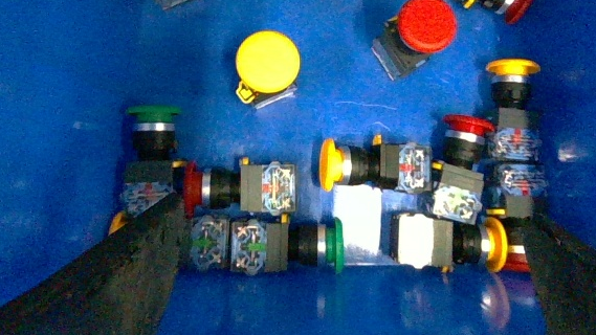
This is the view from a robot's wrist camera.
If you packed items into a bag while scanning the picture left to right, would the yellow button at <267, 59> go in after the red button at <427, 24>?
no

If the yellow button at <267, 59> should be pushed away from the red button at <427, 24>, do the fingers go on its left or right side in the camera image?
right

